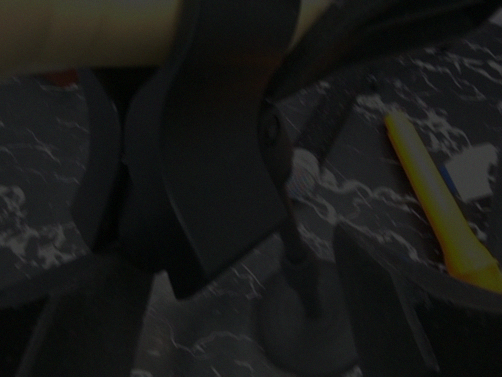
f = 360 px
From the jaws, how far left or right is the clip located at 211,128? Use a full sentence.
The sideways correction needed to align the end effector with the clip located at 211,128 is 7 mm left.
